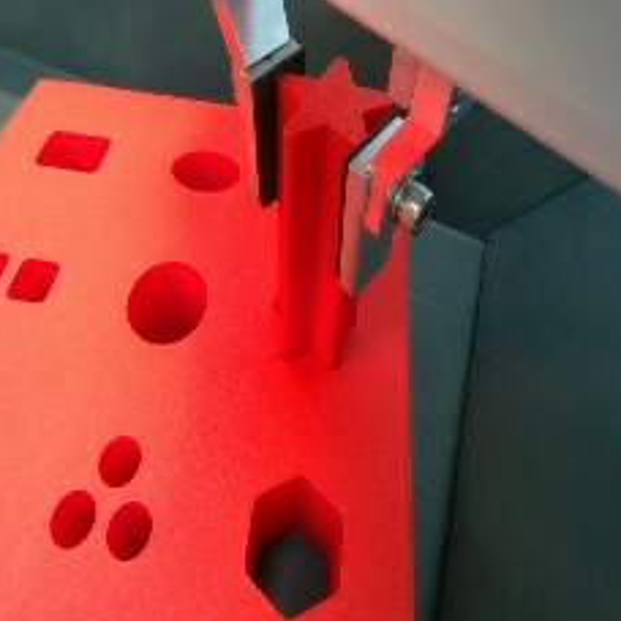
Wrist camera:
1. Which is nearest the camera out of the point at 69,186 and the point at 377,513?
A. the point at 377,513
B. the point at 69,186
A. the point at 377,513
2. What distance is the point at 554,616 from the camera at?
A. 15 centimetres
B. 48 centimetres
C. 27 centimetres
A. 15 centimetres
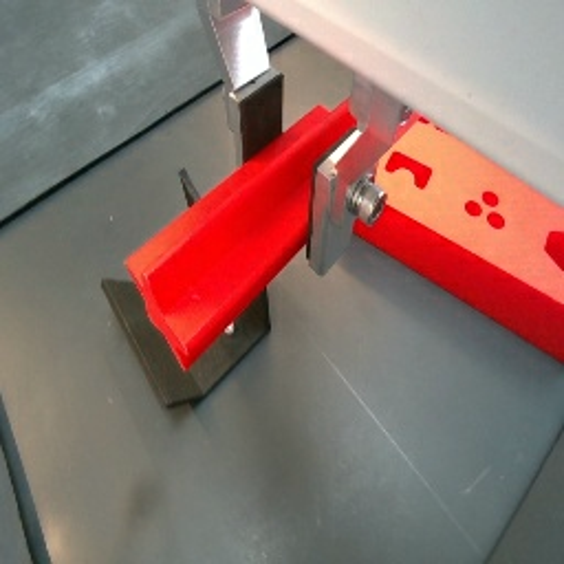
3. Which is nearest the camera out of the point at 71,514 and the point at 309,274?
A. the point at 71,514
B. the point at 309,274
A. the point at 71,514
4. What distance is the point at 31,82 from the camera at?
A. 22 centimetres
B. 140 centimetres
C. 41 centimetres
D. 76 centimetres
C. 41 centimetres
